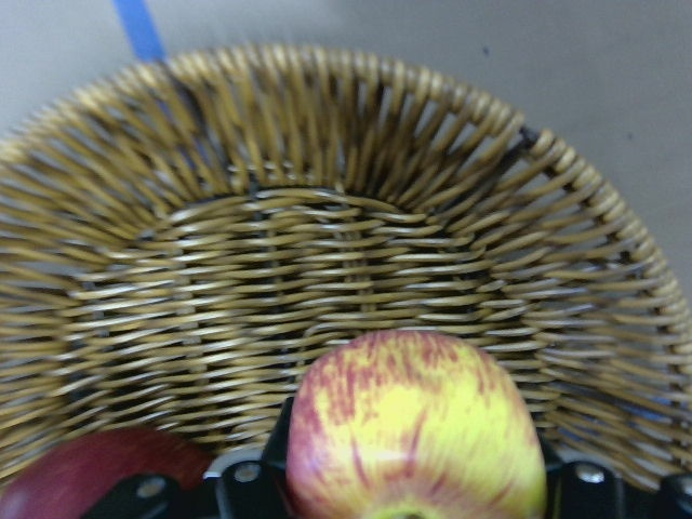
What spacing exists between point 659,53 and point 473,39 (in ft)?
0.203

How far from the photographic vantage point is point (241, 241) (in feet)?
0.576

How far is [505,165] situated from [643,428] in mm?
104

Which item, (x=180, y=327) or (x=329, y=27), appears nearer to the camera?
(x=329, y=27)

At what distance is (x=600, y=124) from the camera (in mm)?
172

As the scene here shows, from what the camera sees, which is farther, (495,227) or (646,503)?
(495,227)

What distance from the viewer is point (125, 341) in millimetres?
184

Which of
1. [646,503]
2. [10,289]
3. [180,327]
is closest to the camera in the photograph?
[646,503]

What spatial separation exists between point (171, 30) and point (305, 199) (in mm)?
70

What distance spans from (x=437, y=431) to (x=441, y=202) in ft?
0.272

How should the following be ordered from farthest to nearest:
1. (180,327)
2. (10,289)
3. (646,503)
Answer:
(180,327), (10,289), (646,503)

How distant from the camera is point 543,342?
7.18 inches

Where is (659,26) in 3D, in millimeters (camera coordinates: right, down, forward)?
(99, -76, 163)

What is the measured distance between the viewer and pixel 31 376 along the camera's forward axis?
7.09 inches

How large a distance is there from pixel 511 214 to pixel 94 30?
149mm

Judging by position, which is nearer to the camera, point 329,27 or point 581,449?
point 329,27

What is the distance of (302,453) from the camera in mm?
111

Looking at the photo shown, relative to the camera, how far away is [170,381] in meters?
0.190

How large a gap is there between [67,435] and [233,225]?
0.337 feet

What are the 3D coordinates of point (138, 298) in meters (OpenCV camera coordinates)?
(-0.077, 0.014, 0.180)

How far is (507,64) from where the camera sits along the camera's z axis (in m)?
0.167

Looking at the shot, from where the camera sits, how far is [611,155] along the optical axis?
17.5 cm

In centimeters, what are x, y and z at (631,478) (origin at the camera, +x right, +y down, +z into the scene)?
(9.7, 7.7, 17.6)
